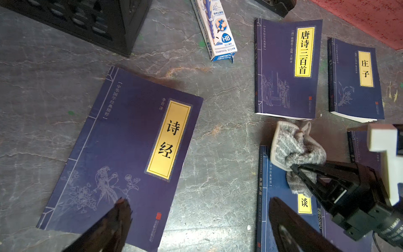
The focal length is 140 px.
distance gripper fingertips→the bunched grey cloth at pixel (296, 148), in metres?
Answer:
Approx. 0.219 m.
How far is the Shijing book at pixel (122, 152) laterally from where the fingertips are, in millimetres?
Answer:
Left: 95 mm.
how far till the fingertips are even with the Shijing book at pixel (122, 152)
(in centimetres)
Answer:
Approx. 7.8 cm.
